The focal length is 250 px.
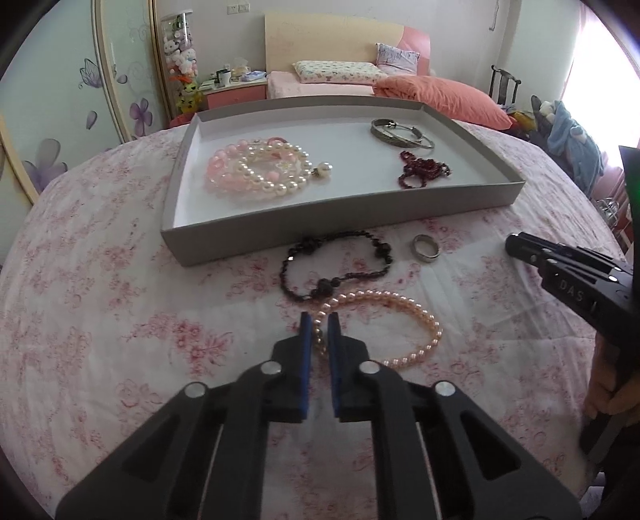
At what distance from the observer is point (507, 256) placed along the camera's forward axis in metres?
0.16

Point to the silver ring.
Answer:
(427,248)

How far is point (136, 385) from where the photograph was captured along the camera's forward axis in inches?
3.80

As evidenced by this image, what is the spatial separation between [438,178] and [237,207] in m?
0.19

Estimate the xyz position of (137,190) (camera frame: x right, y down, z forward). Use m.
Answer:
(-0.185, -0.072, 0.194)

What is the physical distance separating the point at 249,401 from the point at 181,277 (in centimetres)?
10.8

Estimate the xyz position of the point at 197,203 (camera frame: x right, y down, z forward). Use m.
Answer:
(-0.098, -0.047, 0.178)

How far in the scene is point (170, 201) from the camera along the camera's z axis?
0.14m

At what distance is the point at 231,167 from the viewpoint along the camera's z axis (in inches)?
7.36

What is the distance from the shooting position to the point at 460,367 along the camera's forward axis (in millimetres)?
114

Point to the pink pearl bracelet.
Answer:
(400, 320)

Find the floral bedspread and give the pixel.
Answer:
(100, 320)

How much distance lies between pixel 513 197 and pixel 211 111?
1.168 feet

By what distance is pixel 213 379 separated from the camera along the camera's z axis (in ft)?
0.35

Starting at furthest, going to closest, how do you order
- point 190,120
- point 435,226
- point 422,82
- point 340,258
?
point 190,120 → point 422,82 → point 435,226 → point 340,258

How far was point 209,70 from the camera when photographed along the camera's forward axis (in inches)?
54.55

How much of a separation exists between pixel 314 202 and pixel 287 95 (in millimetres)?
1413

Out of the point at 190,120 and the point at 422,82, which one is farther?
the point at 190,120

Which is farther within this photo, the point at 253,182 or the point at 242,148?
the point at 242,148

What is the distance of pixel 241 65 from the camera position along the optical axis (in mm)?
1423

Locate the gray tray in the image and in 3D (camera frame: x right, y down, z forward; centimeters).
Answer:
(340, 216), at (1.3, -2.7, 14.8)
